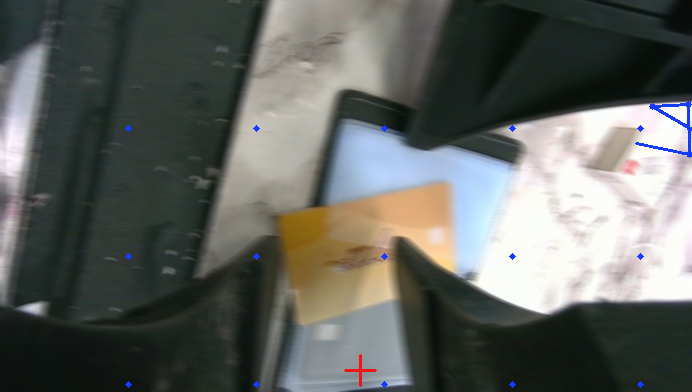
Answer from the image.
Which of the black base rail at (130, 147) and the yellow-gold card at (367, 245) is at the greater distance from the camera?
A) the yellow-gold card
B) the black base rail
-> A) the yellow-gold card
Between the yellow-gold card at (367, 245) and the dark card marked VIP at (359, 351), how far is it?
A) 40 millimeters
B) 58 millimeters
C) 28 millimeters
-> B) 58 millimeters
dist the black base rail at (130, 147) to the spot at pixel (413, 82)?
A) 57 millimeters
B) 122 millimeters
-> B) 122 millimeters
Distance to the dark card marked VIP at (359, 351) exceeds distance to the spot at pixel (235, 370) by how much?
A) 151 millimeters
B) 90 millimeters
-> B) 90 millimeters
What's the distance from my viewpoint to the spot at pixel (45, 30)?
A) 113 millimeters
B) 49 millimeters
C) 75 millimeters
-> A) 113 millimeters
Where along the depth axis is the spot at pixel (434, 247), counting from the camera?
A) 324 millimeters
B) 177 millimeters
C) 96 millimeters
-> B) 177 millimeters
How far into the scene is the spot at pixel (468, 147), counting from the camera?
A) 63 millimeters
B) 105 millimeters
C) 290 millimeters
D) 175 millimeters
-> D) 175 millimeters
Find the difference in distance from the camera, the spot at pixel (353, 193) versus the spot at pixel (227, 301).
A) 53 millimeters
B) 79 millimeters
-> B) 79 millimeters
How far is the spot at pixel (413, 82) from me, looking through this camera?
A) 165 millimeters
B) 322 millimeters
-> A) 165 millimeters
